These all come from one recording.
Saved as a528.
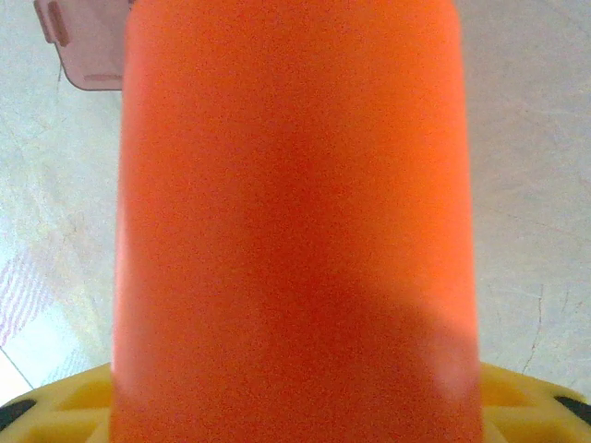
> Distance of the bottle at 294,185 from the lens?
48 mm
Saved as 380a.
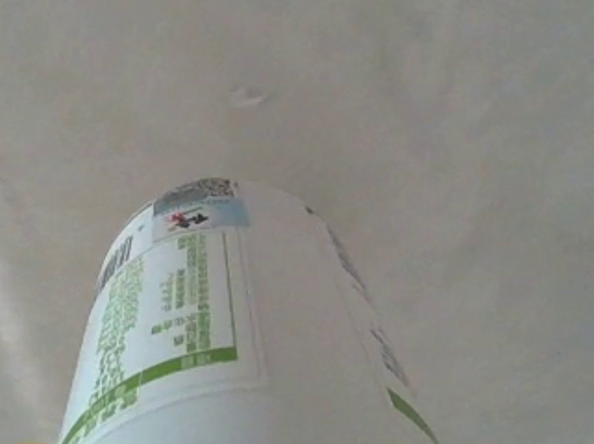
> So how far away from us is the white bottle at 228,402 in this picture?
71 mm
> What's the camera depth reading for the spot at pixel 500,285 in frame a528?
117 mm
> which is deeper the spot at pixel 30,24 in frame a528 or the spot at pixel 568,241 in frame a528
The spot at pixel 30,24 in frame a528
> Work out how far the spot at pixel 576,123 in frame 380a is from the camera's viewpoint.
201 mm
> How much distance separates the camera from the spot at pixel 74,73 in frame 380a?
187 mm
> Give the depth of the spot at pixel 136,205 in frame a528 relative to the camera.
53 mm
